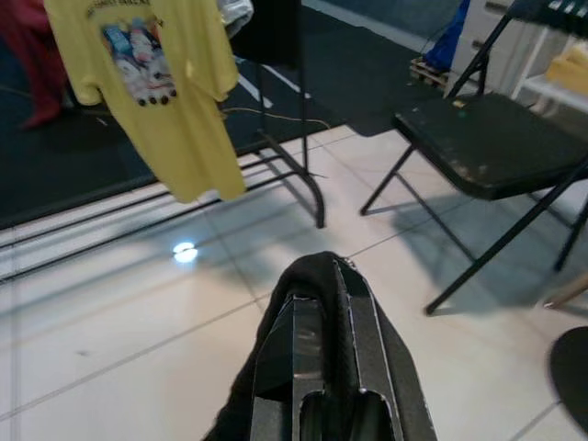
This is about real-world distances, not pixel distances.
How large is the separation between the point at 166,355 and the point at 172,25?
0.69 meters

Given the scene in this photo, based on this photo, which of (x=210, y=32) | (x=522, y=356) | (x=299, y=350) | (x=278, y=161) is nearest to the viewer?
(x=299, y=350)

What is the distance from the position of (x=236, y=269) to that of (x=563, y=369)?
2.669 feet

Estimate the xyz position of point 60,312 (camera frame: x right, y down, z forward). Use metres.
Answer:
(-0.594, 0.232, 0.939)

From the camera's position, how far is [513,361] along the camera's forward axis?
2.794ft

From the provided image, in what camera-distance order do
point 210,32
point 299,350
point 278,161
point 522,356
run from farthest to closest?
point 278,161 → point 522,356 → point 210,32 → point 299,350

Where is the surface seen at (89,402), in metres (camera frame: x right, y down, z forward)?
(-0.435, 0.384, 0.786)

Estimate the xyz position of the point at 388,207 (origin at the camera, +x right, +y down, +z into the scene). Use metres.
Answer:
(0.298, -0.043, 1.213)

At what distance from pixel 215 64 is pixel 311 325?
663 millimetres

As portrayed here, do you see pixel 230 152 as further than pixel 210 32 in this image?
Yes

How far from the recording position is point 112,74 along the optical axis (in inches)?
30.17

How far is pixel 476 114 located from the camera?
0.90m

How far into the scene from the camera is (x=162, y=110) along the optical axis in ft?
2.62

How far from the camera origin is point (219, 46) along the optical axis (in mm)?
634

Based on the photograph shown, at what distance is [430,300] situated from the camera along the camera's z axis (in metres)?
0.96

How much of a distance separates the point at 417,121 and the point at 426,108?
6.8cm

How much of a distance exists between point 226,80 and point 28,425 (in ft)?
2.58

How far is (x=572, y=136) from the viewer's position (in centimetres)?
83.3

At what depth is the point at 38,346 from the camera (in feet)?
2.88

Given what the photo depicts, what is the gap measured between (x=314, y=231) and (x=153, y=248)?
47.7 cm

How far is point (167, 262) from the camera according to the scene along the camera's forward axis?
105.4cm

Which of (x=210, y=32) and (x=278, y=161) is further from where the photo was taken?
(x=278, y=161)

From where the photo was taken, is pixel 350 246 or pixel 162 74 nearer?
pixel 162 74
